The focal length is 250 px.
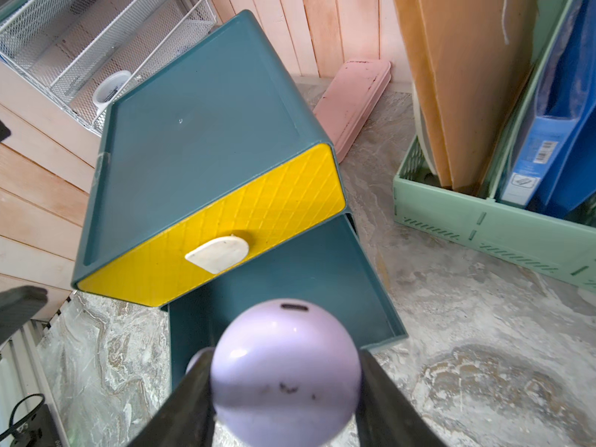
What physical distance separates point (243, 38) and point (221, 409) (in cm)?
26.3

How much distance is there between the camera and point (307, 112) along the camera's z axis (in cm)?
15.6

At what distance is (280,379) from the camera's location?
74 mm

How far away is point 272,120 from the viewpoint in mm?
165

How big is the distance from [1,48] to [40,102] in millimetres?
119

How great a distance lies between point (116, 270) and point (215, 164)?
0.305ft

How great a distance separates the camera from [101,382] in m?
0.39

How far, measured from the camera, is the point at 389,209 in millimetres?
350

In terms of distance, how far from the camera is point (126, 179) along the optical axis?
7.76 inches

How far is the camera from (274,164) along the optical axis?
5.61 inches

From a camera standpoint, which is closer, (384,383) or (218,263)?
(384,383)

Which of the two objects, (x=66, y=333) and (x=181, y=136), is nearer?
(x=181, y=136)

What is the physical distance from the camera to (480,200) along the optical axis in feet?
0.76

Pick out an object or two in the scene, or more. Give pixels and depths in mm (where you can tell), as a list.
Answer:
- chest (196,127): 195 mm
- pulled-out teal drawer (330,271)

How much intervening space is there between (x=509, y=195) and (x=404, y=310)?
0.15 metres

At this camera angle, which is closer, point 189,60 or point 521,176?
point 521,176

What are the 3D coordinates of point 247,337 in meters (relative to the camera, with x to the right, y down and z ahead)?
(-0.015, 0.032, 0.075)

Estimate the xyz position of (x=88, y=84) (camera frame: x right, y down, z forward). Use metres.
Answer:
(-0.398, -0.245, 0.453)
